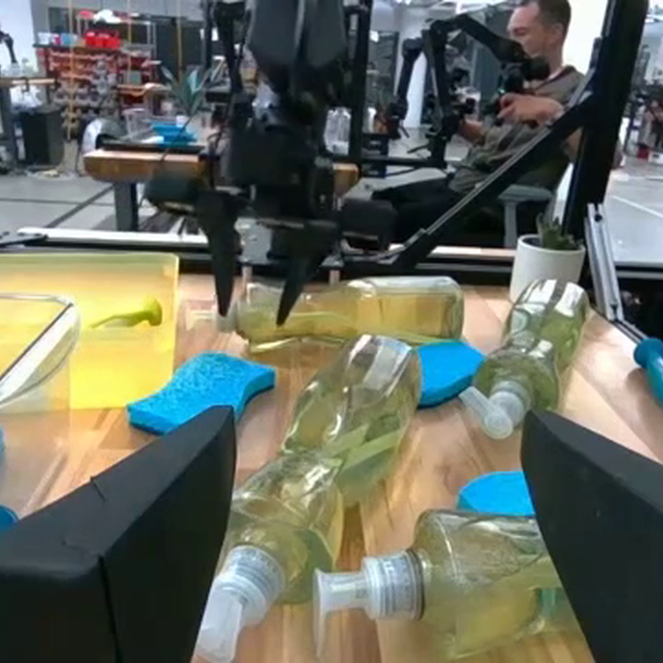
Q1. What's the vertical misalignment between the gripper heading and the bottles located at <334, 444>, seen in the wrist cam?
A1. Down: 5 in

Q2. do i go right to grab the bottles located at <334, 444>?
A2. No

Q3. After a 5 in push forward along its pointing axis, is the end effector still shy of the bottles located at <334, 444>?
A3. Yes

